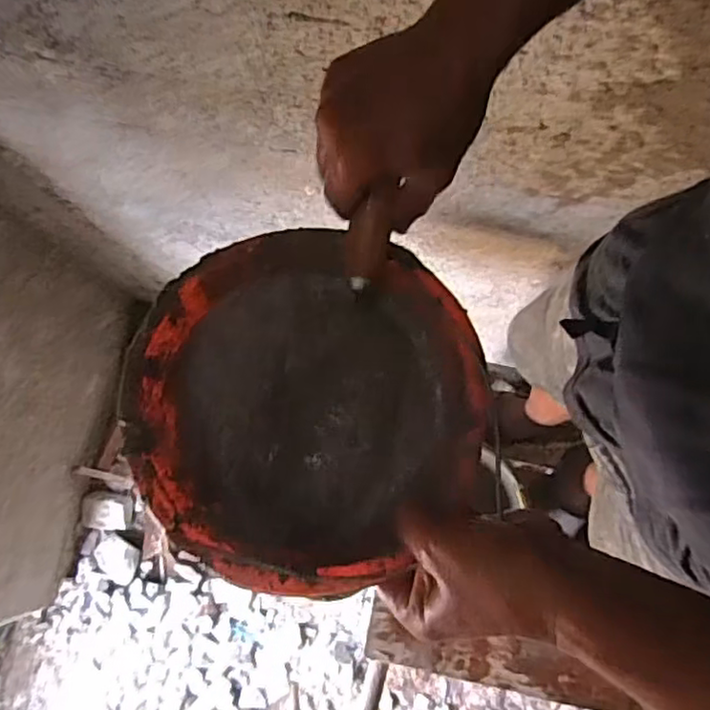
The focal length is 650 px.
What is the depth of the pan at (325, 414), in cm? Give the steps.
Edges: (116, 414), (487, 414)
Actual size ≈ 26.2 cm
Apparent size = 487 − 116 = 371 px
Distance from the camera = focal length × actual size ÷ apparent size = 650 × 26.2 ÷ 371 = 45.9 cm
